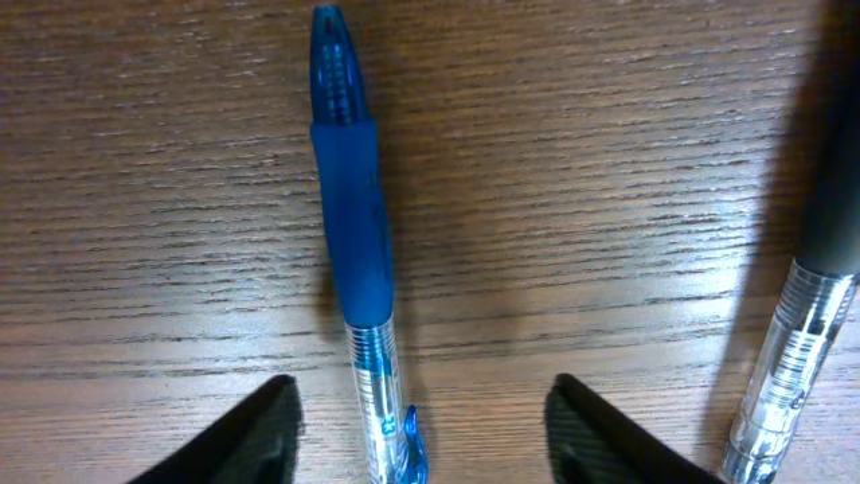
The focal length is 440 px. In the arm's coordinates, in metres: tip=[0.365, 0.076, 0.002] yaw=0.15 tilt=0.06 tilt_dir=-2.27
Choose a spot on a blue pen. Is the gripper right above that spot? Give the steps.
Blue pen: pixel (344, 127)
Going straight down, the gripper lands at: (430, 355)
Offset right in the image ≈ -0.015 m
Offset up in the image ≈ 0.058 m
Image right, in the arm's axes = (cos(yaw), sin(yaw)) = (cos(0.15), sin(0.15)) = (0.989, 0.149)
Image up, in the arm's axes = (-sin(yaw), cos(yaw)) = (-0.149, 0.989)
Move = offset right × image right + offset up × image up = -0.015 × (0.989, 0.149) + 0.058 × (-0.149, 0.989) = (-0.023, 0.055) m
New position = tip + move = (0.365, 0.076) + (-0.023, 0.055) = (0.342, 0.131) m
Length of the move = √((-0.023)² + 0.055²) = 0.060 m
Lined up (within 0.02 m)? 0.060 ≥ 0.02, so no
